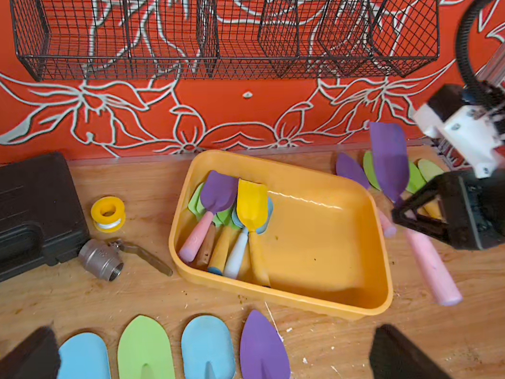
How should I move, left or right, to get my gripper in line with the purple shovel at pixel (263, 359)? Hmm, right.
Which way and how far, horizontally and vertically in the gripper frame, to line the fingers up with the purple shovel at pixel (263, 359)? Move 7.3cm right and 36.4cm down.
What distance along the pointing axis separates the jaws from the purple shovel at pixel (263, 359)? Around 23.1cm forward.
